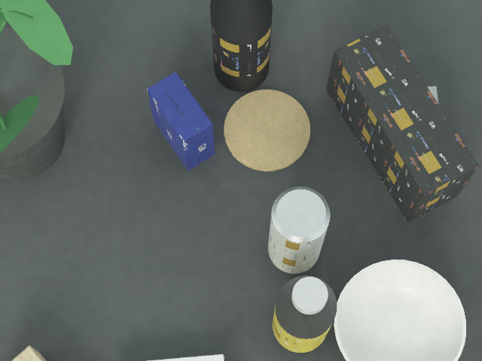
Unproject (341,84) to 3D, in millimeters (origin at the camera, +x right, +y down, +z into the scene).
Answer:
(102, -98, 1005)

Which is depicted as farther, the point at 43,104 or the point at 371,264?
the point at 371,264

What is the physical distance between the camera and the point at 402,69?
968 millimetres

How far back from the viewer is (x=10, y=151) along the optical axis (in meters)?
0.92

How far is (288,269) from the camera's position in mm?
987

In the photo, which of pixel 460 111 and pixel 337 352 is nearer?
pixel 337 352

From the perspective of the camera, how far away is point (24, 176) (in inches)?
40.09

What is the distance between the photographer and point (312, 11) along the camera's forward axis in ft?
3.60

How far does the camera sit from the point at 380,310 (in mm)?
990

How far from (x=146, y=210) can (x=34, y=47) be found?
339 millimetres

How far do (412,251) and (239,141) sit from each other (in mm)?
214

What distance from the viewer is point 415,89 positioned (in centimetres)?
96.2

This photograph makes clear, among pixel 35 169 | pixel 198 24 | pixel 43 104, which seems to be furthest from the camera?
pixel 198 24

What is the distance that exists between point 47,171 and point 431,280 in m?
0.41

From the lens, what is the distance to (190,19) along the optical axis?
3.596 feet

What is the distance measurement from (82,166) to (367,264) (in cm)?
31.5

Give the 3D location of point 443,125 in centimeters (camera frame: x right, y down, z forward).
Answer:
(19.5, -5.3, 95.0)
